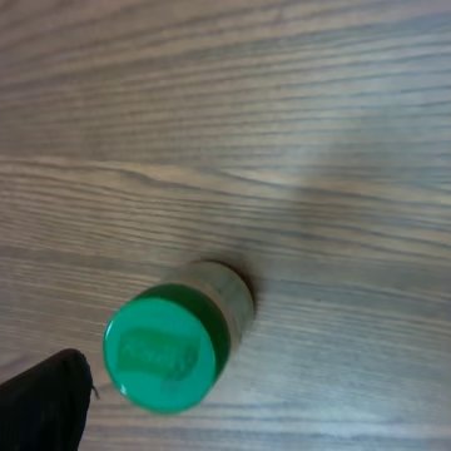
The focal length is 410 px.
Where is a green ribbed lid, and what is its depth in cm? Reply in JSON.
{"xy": [168, 342], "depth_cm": 21.1}
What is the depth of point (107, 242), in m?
0.305
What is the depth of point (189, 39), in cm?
27.3
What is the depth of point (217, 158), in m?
0.280
